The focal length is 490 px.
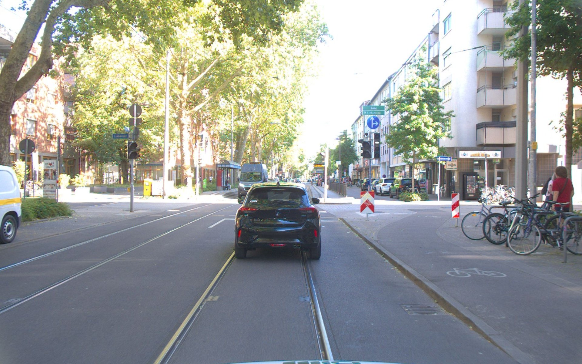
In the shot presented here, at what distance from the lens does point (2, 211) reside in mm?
11198

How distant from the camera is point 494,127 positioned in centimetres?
3592

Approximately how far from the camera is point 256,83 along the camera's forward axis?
114 ft

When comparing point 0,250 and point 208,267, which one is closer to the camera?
point 208,267

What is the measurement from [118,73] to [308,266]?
32.1 m

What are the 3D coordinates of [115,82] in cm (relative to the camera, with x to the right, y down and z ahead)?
(-1269, -645, 3442)

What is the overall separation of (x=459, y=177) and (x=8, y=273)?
3488 cm

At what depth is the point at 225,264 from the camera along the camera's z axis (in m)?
8.80

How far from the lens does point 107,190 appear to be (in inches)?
1664

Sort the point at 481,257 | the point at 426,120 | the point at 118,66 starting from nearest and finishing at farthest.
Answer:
the point at 481,257
the point at 118,66
the point at 426,120

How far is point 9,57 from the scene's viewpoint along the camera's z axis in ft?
47.5

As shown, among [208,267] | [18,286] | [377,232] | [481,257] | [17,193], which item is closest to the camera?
[18,286]

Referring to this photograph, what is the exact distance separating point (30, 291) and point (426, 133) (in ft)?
107

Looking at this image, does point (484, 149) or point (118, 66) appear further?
point (484, 149)

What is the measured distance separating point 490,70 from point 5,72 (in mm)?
33528

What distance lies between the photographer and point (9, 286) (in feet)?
22.6

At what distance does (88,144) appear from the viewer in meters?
50.7

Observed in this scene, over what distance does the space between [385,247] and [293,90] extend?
53.7 m

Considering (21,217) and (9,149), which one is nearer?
(21,217)

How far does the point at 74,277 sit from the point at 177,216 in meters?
12.4

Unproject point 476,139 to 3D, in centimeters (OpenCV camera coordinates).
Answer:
(1395, -287, 3776)

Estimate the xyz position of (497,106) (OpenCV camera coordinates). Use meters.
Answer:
(15.41, -5.26, 37.31)

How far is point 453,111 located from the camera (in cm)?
3547
